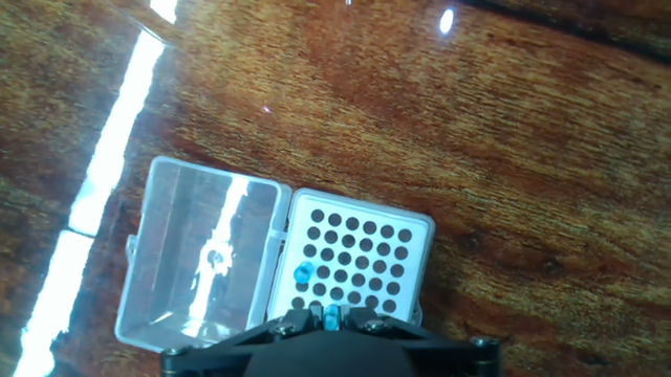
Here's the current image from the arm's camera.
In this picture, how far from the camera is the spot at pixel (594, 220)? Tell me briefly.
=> It's roughly 33 centimetres from the lens.
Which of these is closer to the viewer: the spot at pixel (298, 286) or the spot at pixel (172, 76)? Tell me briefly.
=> Should be the spot at pixel (298, 286).
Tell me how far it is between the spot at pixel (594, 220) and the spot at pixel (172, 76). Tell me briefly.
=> ~31 centimetres
